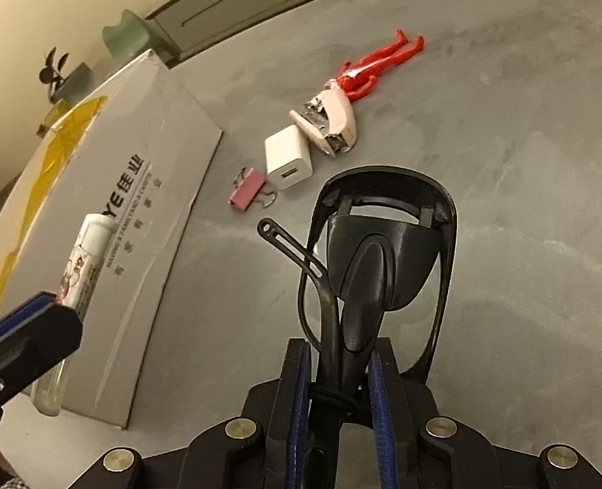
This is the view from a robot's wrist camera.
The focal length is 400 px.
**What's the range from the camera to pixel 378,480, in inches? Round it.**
6 inches

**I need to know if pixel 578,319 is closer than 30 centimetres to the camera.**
yes

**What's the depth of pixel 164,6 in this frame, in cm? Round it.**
149 centimetres

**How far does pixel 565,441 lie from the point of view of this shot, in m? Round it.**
0.13 metres

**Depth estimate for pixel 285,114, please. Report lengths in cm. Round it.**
37 centimetres

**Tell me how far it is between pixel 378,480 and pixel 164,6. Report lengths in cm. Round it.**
189 centimetres

